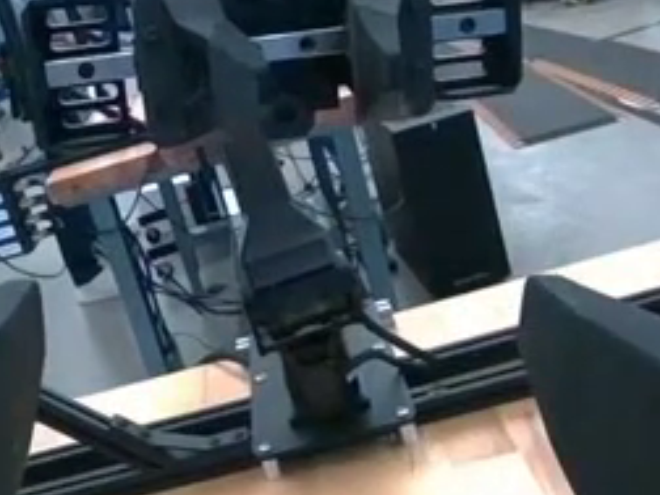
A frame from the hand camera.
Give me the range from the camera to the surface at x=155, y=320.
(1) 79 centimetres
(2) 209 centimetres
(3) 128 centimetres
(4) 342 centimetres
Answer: 2
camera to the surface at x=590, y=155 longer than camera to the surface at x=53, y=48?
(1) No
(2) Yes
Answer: 2
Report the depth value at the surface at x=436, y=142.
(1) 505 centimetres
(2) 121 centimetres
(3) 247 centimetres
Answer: 3
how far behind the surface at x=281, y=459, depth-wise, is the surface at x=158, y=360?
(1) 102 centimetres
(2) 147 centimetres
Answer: 2
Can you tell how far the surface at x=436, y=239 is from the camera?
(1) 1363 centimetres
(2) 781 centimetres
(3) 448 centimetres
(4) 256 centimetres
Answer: 4
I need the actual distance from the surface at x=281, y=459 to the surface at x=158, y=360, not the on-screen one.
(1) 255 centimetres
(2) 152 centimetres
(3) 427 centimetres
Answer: 2
